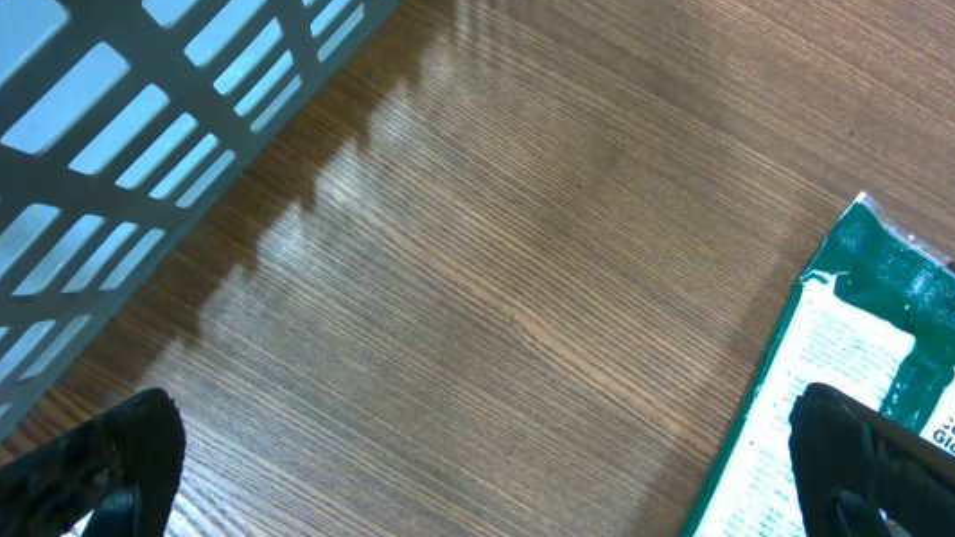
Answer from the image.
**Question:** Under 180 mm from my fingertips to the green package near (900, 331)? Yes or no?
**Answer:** No

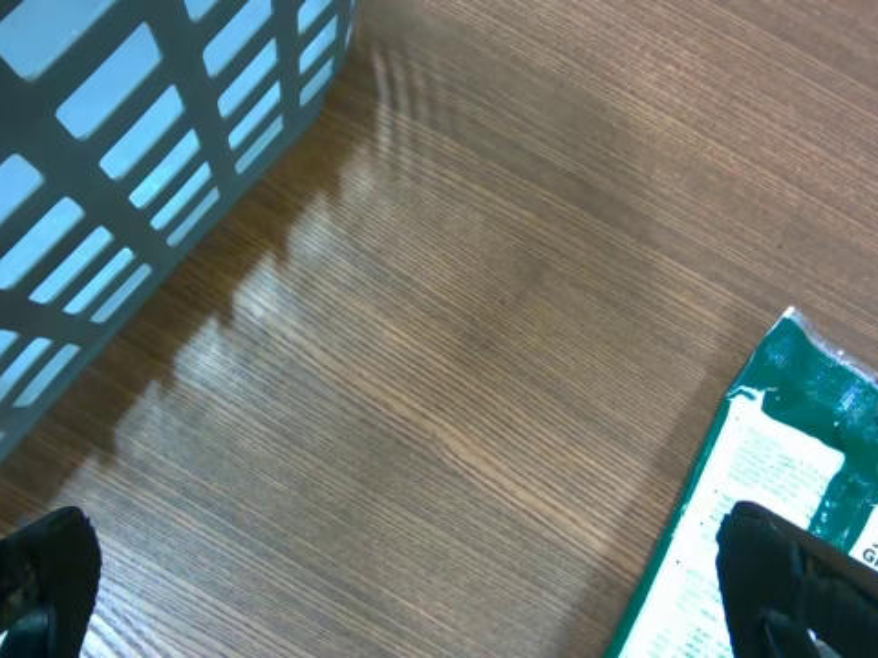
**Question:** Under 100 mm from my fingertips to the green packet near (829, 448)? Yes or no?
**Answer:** No

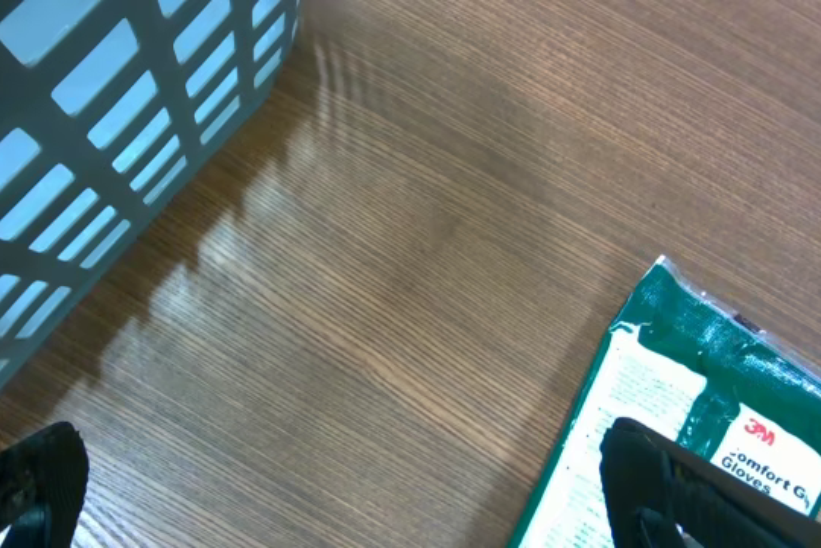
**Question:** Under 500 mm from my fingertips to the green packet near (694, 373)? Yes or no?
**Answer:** Yes

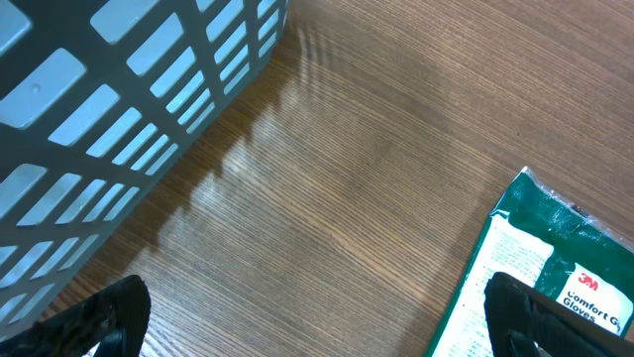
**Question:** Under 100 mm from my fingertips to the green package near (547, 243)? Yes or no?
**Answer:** No

